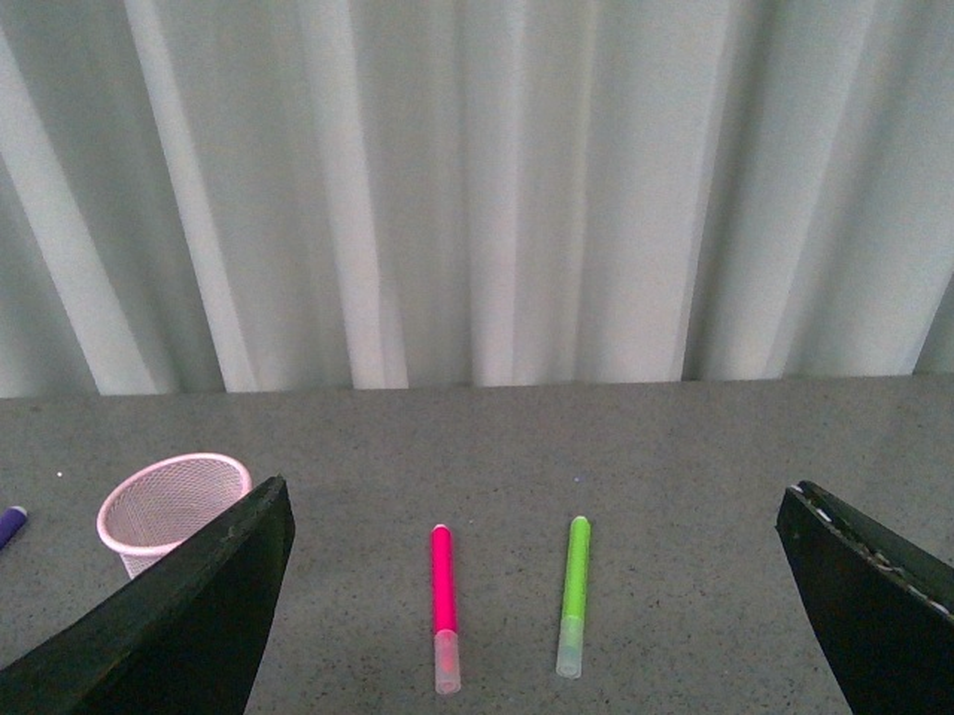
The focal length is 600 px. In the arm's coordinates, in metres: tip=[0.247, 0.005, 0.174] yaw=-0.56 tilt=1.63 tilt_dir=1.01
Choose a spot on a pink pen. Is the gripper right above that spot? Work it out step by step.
Pink pen: at (443, 589)
Spot straight below the gripper: below the picture
Gap right in the picture ≈ -0.041 m
Gap up in the picture ≈ 0.225 m
Picture right, in the arm's axes = (cos(yaw), sin(yaw)) = (cos(-0.56), sin(-0.56)) = (0.847, -0.531)
Picture up, in the arm's axes = (-sin(yaw), cos(yaw)) = (0.531, 0.847)
Move = gap right * picture right + gap up * picture up = -0.041 * (0.847, -0.531) + 0.225 * (0.531, 0.847) = (0.085, 0.212) m
New position = tip + move = (0.247, 0.005) + (0.085, 0.212) = (0.332, 0.217) m
Length of the move = sqrt(0.085^2 + 0.212^2) = 0.228 m
Lined up (within 0.02 m)? 0.228 >= 0.02, so no
